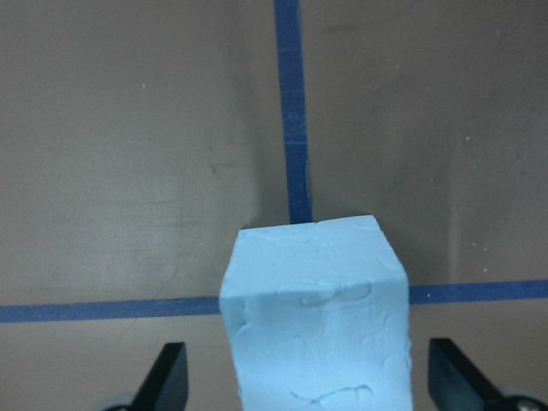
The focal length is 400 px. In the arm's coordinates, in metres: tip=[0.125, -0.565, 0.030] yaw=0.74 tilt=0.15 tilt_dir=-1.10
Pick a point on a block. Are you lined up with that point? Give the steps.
Block: at (314, 297)
Where the gripper would land: (305, 349)
Gap right in the picture ≈ 0.003 m
Gap up in the picture ≈ 0.037 m
Picture right, in the arm's axes = (cos(yaw), sin(yaw)) = (cos(0.74), sin(0.74)) = (0.738, 0.674)
Picture up, in the arm's axes = (-sin(yaw), cos(yaw)) = (-0.674, 0.738)
Move = gap right × picture right + gap up × picture up = 0.003 × (0.738, 0.674) + 0.037 × (-0.674, 0.738) = (-0.023, 0.029) m
Goal = tip + move = (0.125, -0.565) + (-0.023, 0.029) = (0.102, -0.536) m
Length of the move = √((-0.023)² + 0.029²) = 0.037 m
Lined up (within 0.02 m)? 0.037 ≥ 0.02, so no
